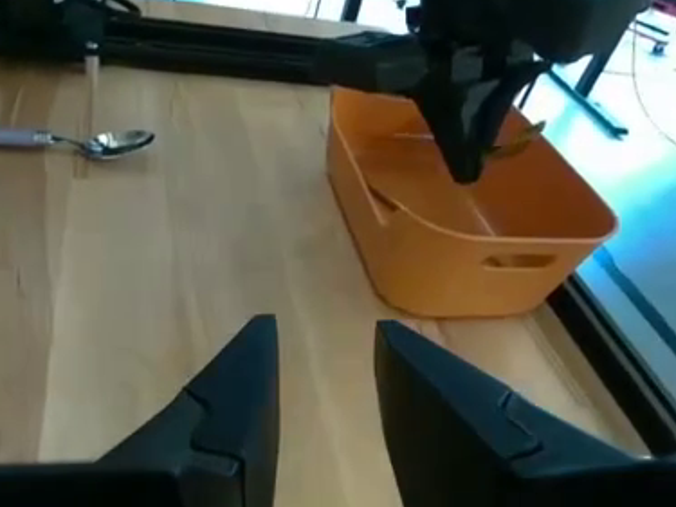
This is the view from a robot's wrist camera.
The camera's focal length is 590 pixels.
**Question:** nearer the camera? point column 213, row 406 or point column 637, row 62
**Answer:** Point column 213, row 406 sits closer.

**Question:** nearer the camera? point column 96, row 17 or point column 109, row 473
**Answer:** Point column 109, row 473 sits closer.

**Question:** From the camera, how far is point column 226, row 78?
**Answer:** 546 millimetres from the camera.

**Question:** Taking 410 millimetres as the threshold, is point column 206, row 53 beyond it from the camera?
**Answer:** yes

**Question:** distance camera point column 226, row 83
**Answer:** The camera is 539 millimetres from point column 226, row 83.

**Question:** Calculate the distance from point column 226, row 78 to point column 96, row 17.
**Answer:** About 128 millimetres, straight-line.

